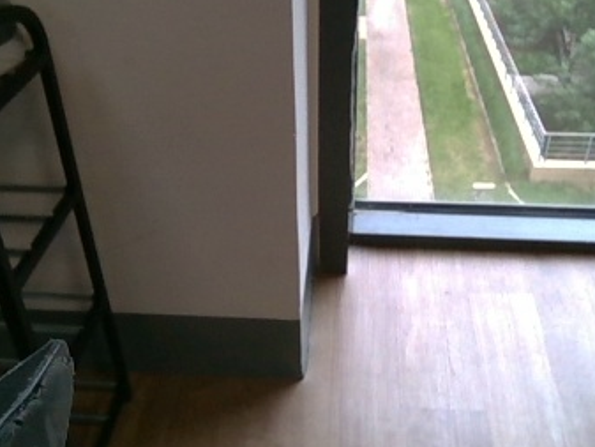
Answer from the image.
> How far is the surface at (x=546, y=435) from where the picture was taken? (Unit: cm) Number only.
92.3
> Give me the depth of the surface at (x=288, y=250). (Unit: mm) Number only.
835
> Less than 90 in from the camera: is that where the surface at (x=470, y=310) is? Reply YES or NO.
YES
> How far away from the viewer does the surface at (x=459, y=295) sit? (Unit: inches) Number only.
45.3
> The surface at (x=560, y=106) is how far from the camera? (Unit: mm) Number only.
1118
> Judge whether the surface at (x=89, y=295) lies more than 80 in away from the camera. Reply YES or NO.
NO
